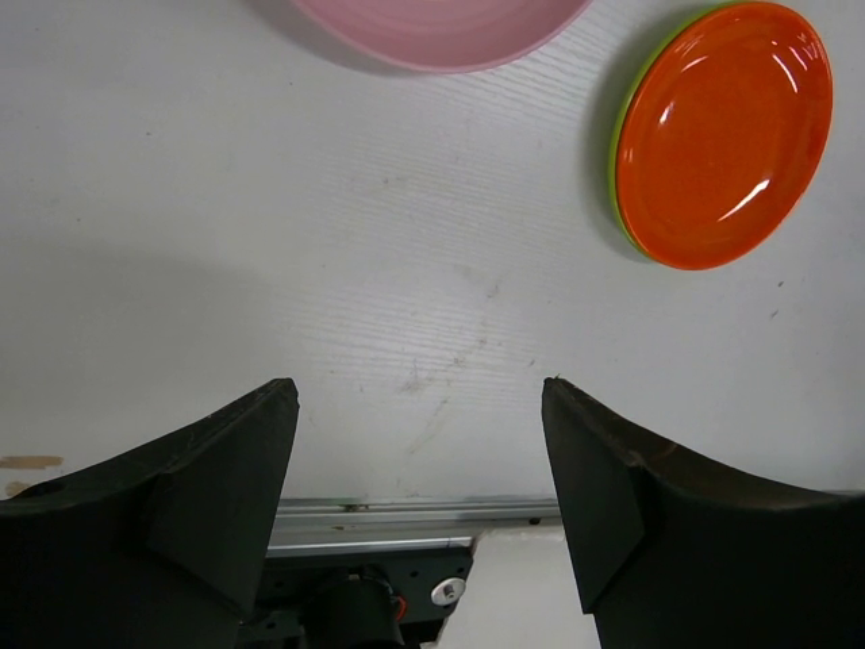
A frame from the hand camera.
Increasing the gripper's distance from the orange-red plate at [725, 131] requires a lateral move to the left.
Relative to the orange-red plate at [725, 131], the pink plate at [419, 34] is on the left in the image.
